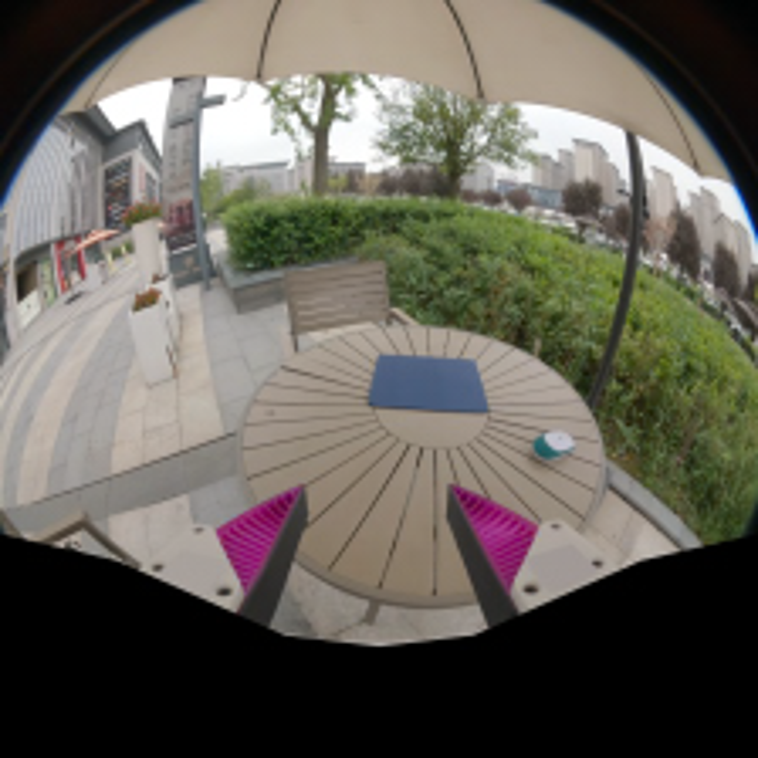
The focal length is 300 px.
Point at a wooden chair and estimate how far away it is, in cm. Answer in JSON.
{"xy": [336, 299], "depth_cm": 130.0}
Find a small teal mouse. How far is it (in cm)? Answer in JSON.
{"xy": [553, 444], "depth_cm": 46.5}
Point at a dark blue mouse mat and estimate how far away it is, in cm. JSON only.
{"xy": [428, 387], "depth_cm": 66.8}
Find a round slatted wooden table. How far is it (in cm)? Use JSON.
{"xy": [390, 475], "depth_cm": 47.0}
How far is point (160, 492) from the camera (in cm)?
114.8
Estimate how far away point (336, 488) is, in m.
0.44
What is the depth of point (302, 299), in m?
1.25
